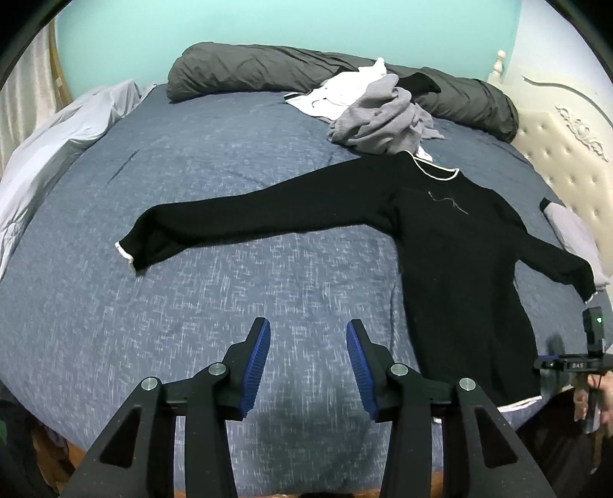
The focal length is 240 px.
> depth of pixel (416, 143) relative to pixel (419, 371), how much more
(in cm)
25.9
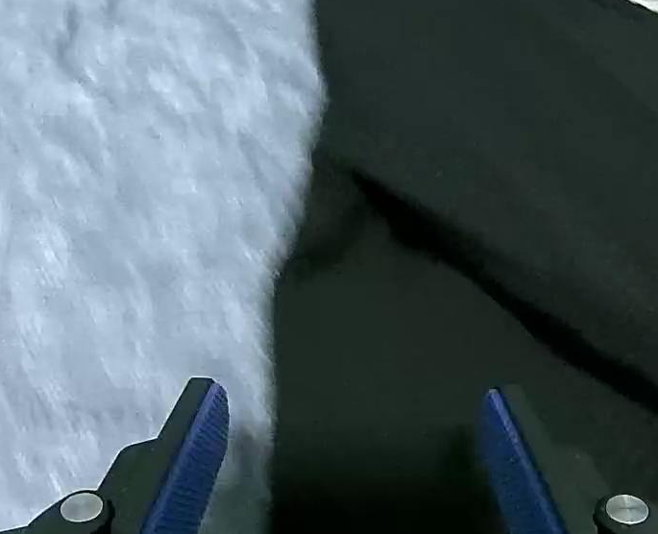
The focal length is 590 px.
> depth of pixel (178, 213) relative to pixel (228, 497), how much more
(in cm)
2.9
